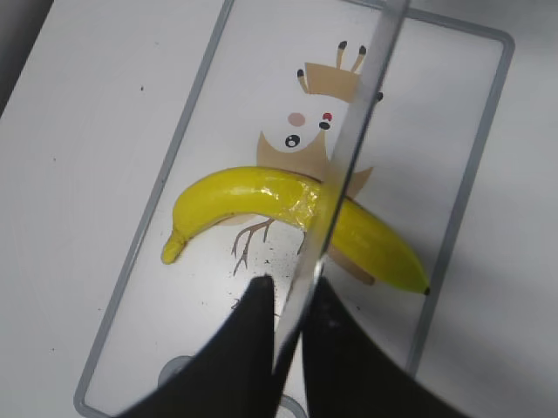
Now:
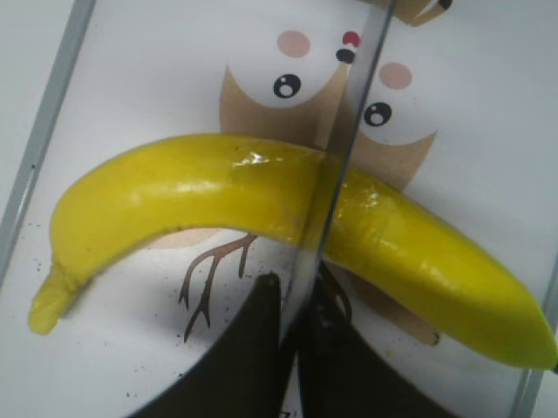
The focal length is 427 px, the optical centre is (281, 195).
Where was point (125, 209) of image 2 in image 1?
[208, 199]
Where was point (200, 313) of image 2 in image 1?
[242, 260]
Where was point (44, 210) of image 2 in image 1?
[166, 203]
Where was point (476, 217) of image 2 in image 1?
[396, 214]
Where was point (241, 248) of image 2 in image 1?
[264, 227]
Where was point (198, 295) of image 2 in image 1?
[241, 251]
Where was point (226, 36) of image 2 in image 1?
[261, 115]
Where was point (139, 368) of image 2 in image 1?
[209, 288]
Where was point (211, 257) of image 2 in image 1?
[249, 231]
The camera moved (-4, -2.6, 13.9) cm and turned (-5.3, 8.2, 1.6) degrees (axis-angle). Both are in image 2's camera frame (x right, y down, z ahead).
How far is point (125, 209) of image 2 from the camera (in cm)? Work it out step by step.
Same point in image 1: (208, 199)
Lens distortion: small
Without the rotation = (208, 199) rotated by (5.3, -8.2, -1.6) degrees = (142, 162)
Parallax in y = 162 - 209 = -47 px
Pixels from centre = 162 - 195 = -33 px
Depth = (focal length × move down - pixels from centre × move ahead) / parallax = (427 × (-2.6) - (-33) × 13.9) / (-47) = (-1110.2 - (-458.7)) / (-47) = -651.5 / (-47) = 13.9 cm
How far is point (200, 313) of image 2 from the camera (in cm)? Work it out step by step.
Same point in image 1: (242, 260)
Lens distortion: small
Without the rotation = (242, 260) rotated by (5.3, -8.2, -1.6) degrees = (181, 223)
Parallax in y = 223 - 313 = -90 px
Pixels from centre = 223 - 195 = 28 px
Depth = (focal length × move down - pixels from centre × move ahead) / parallax = (427 × (-2.6) - 28 × 13.9) / (-90) = (-1110.2 - 389.2) / (-90) = -1499.4 / (-90) = 16.7 cm
